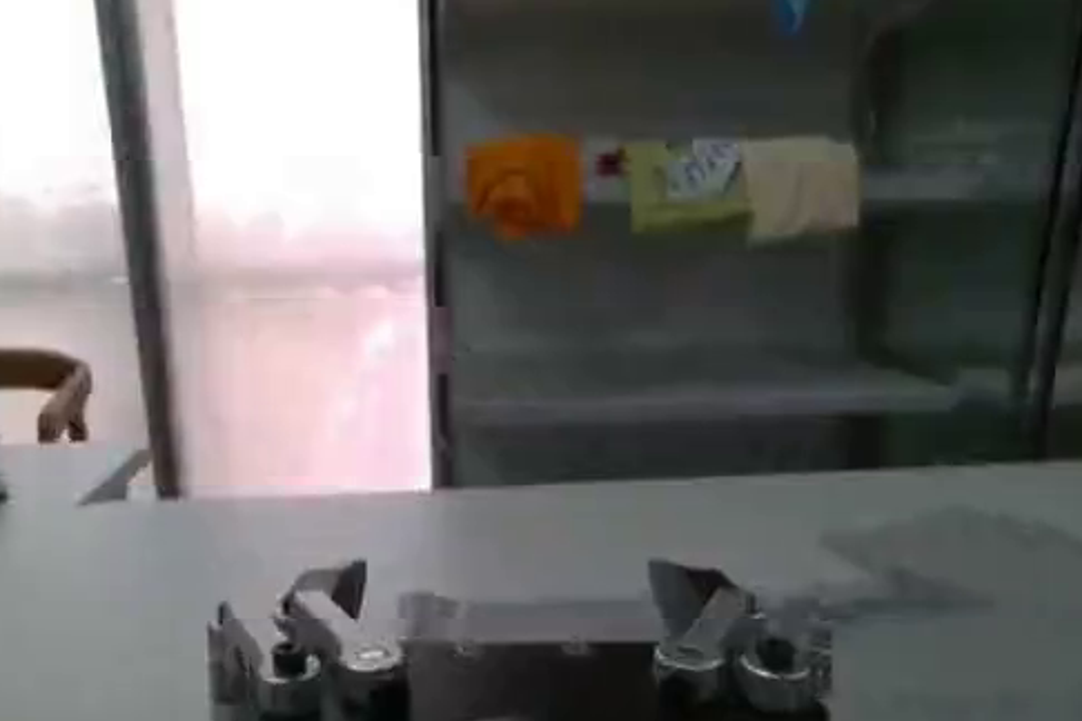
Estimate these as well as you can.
What's the minimum gripper opening that fits around the fabric at pixel (524, 170) (inches)?
About 7.0 inches

Kindly provide the distance between the fabric at pixel (524, 170) and the cloth at pixel (802, 170). Answer in inches.
About 17.7 inches

what is distance of the cloth at pixel (802, 170) to the camera
Answer in inches.
About 45.9 inches

